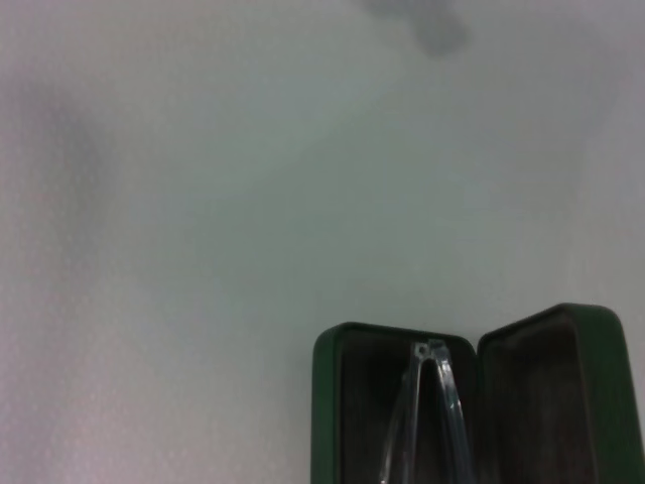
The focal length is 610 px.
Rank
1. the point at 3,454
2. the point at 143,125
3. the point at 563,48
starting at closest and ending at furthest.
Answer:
the point at 3,454 → the point at 143,125 → the point at 563,48

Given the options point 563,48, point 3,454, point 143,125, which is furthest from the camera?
point 563,48

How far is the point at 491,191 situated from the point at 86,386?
19.6cm

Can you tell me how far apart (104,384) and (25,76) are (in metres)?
0.133

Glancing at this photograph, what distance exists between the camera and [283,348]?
0.247 m

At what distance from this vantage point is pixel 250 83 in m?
0.282

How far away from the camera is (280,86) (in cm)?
28.5

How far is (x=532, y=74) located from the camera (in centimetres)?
32.3

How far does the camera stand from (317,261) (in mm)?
262

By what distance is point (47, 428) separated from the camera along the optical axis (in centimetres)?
21.9

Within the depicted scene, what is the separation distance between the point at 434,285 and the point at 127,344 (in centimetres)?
13.1

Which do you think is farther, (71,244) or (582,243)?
(582,243)

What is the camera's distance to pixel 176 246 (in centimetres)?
24.9

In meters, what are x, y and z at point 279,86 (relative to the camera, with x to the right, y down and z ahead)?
(-0.023, -0.073, 0.285)

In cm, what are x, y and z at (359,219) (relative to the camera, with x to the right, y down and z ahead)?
(1.3, -1.1, 27.3)

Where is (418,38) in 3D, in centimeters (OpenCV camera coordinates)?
(4.6, -10.4, 31.3)

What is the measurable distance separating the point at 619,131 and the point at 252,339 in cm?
22.3

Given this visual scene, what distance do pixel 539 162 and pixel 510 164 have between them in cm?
1.6

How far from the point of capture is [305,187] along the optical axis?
0.892 feet

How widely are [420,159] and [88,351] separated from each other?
0.167 metres

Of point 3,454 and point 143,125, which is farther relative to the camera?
point 143,125

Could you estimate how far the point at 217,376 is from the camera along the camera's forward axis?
23.7 centimetres

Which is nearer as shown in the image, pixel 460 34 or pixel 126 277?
pixel 126 277
